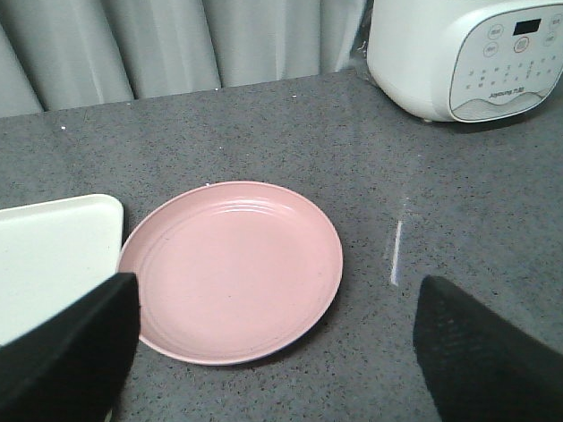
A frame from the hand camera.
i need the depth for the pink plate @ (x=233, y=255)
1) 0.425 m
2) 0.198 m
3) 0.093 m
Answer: 1
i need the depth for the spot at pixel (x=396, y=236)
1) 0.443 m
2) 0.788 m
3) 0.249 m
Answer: 1
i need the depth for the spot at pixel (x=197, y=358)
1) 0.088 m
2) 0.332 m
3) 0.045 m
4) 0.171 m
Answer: 2
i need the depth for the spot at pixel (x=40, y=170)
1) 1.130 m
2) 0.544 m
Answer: 2
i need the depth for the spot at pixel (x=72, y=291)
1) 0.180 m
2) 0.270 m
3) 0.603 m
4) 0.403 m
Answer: 4
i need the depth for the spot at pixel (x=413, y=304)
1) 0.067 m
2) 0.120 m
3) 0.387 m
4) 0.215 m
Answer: 3
